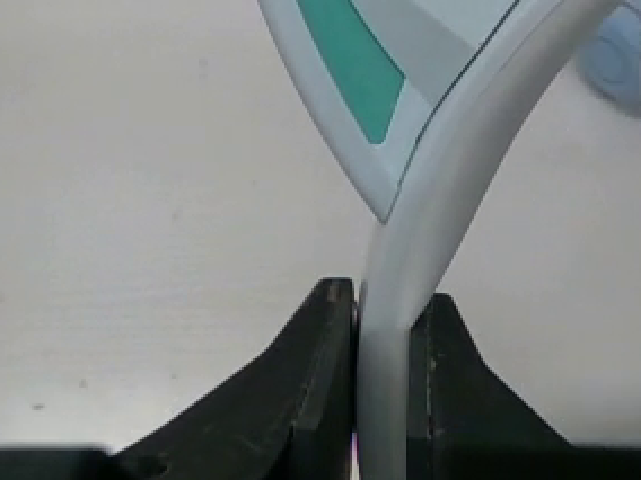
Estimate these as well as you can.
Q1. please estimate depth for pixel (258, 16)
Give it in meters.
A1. roughly 0.591 m

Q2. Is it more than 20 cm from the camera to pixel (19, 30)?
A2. yes

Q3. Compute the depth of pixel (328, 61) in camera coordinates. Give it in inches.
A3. roughly 4.7 in

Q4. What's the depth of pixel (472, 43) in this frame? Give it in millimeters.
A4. roughly 115 mm

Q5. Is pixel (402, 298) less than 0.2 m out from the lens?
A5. yes

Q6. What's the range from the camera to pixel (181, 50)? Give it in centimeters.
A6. roughly 58.5 cm

